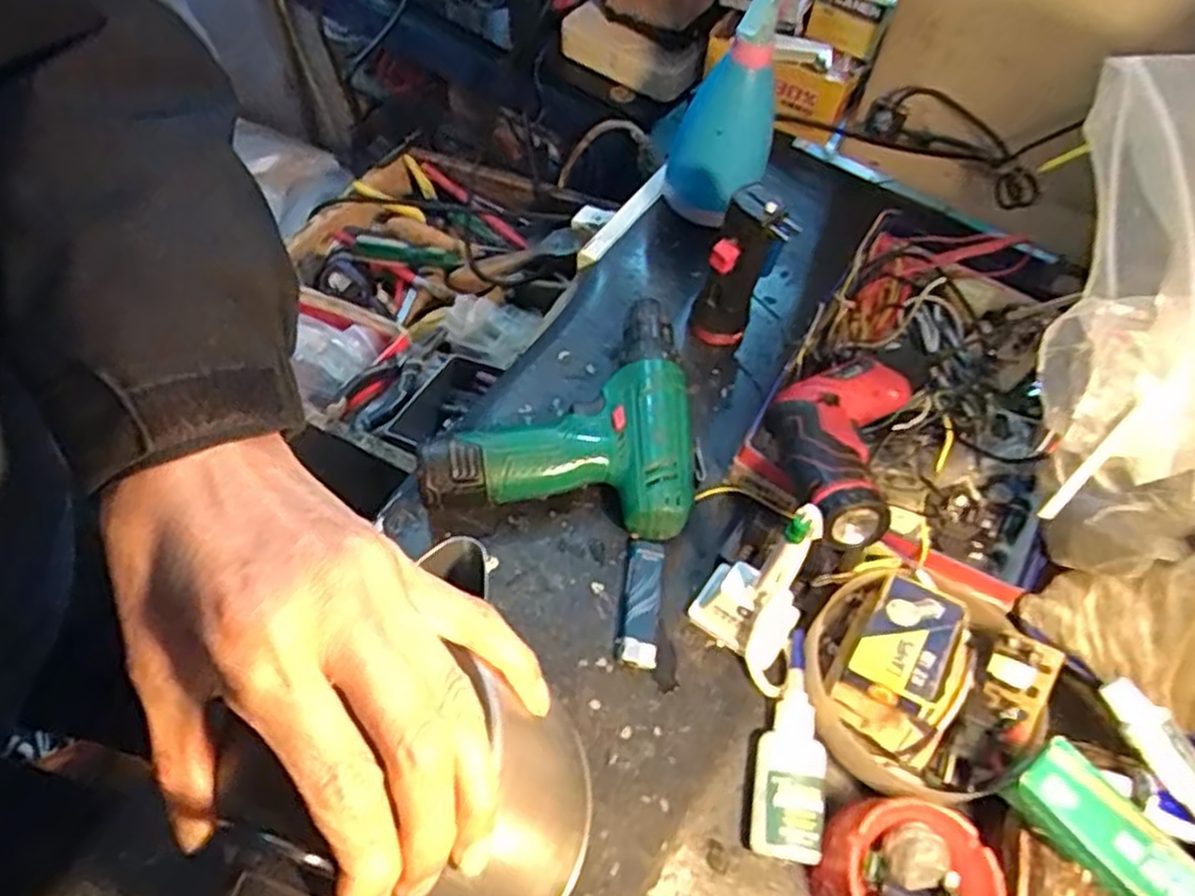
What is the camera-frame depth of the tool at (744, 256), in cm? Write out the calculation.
Edges: (775, 198), (698, 341)
True span across the view ≈ 11.7 cm
Apparent span = sqrt((775 - 698)^2 + (341 - 198)^2) = 162 px
Focal length ≈ 790 px
Depth = focal length * true span / apparent span = 790 * 11.7 / 162 = 57.1 cm
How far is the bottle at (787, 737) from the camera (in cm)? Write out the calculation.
Edges: (798, 630), (786, 861)
True span across the view ≈ 13.3 cm
Apparent span = sqrt((798 - 786)^2 + (861 - 630)^2) = 231 px
Depth = focal length * true span / apparent span = 790 * 13.3 / 231 = 45.5 cm
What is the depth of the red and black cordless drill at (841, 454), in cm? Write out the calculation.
Edges: (855, 356), (854, 549)
True span across the view ≈ 12.2 cm
Apparent span = sqrt((855 - 854)^2 + (549 - 356)^2) = 193 px
Depth = focal length * true span / apparent span = 790 * 12.2 / 193 = 49.9 cm
